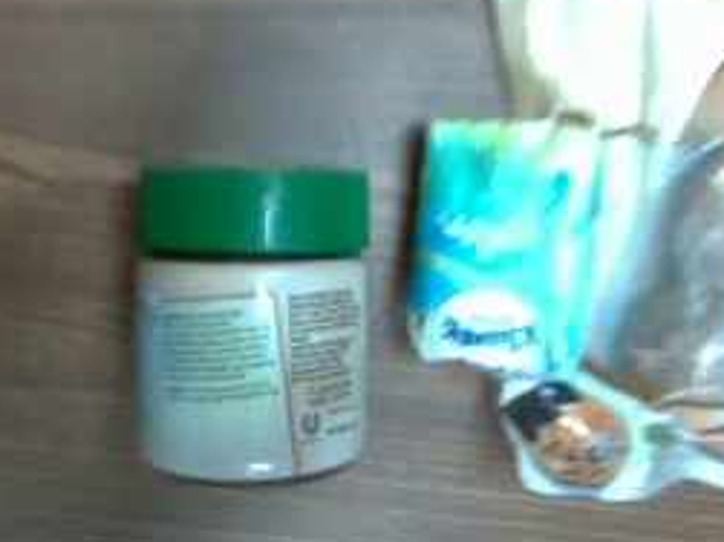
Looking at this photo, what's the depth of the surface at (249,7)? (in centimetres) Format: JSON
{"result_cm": 30.3}
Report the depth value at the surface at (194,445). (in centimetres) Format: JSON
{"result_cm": 24.7}
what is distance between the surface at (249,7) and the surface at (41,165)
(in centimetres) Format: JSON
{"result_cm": 8.4}
